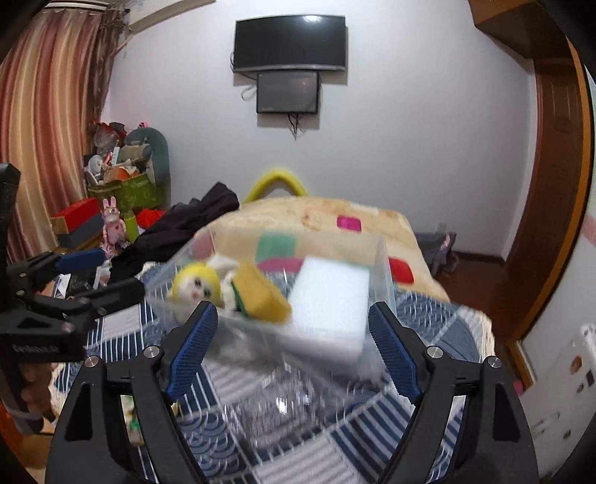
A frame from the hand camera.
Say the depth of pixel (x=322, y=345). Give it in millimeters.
171 millimeters

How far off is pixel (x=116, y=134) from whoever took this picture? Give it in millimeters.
1332 millimeters

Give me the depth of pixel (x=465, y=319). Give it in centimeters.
22.9 centimeters

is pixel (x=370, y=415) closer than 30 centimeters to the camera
yep

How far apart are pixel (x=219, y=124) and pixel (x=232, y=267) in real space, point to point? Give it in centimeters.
152.6 centimeters

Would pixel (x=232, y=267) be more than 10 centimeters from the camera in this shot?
yep

